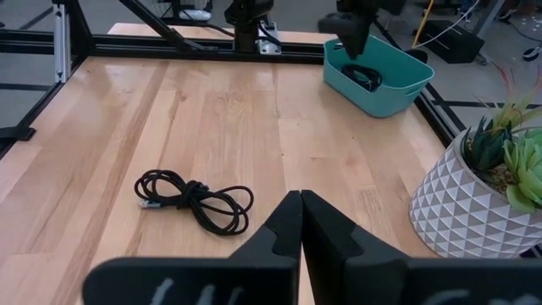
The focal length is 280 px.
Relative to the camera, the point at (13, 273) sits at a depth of 28.7 cm.
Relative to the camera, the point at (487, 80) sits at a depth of 235.7 cm.
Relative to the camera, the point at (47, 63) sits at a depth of 57.8 cm.
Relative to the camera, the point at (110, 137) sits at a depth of 43.3 cm.
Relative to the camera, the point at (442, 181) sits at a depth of 30.5 cm.
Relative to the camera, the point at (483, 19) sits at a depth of 257.9 cm.
